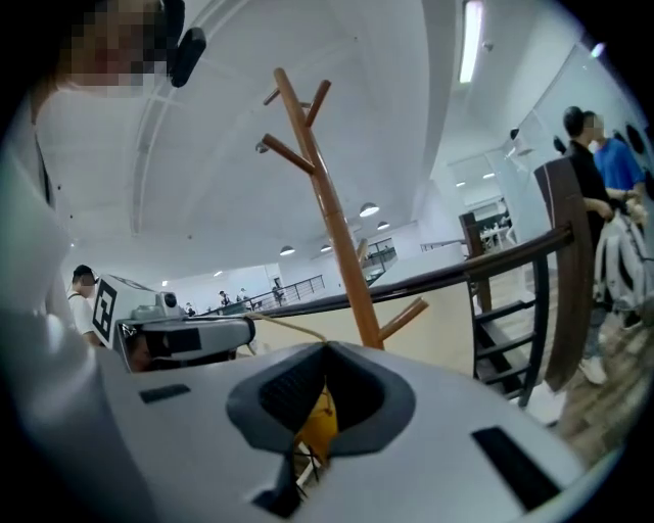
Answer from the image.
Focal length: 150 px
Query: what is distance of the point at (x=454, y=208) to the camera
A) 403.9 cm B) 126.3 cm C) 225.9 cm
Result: C) 225.9 cm
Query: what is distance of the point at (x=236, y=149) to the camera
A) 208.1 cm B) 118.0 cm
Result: A) 208.1 cm
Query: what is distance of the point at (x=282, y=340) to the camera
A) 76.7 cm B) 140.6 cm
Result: A) 76.7 cm
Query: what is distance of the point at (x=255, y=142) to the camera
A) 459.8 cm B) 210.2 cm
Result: B) 210.2 cm
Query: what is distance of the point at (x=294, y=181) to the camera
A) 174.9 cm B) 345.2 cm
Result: B) 345.2 cm
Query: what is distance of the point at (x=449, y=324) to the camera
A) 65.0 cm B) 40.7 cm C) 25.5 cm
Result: B) 40.7 cm
